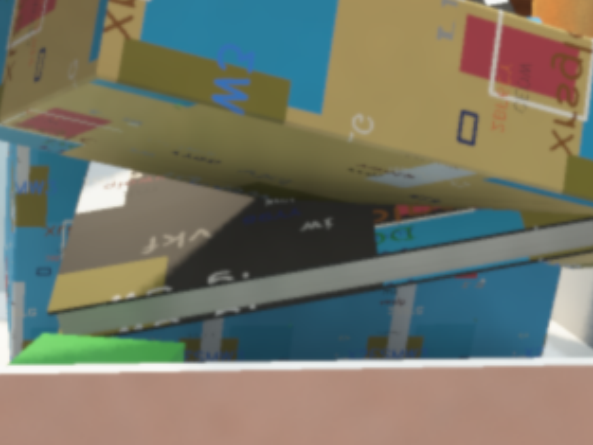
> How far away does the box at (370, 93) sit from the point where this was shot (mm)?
About 358mm
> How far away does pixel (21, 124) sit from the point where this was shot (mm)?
About 391mm
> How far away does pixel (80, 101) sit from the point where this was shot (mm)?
About 357mm
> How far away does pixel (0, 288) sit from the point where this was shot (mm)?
About 639mm
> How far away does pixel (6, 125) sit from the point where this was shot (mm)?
About 396mm
